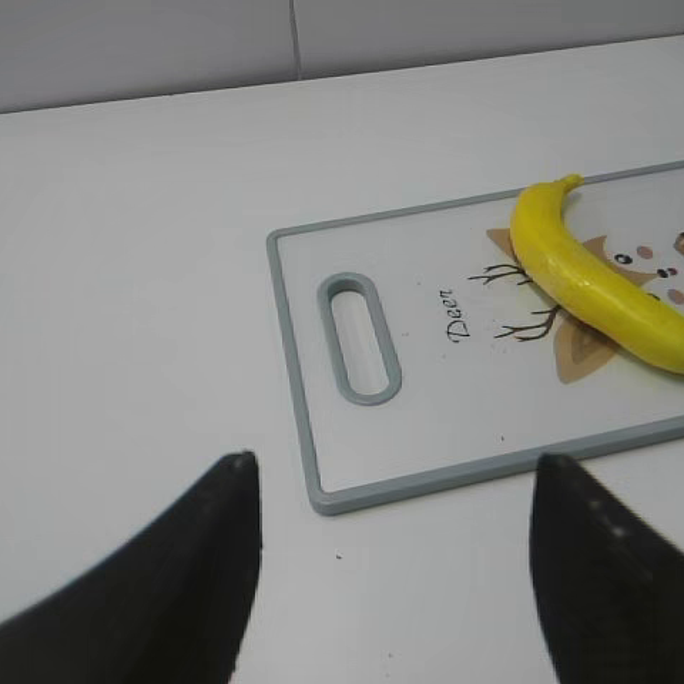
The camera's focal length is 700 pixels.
**Question:** Suppose a half-photo thumbnail must exclude the banana. Which half, right or left, should it show?
**Answer:** Left

**Question:** Does dragging the banana leftward take it away from the middle of the image?
**Answer:** No

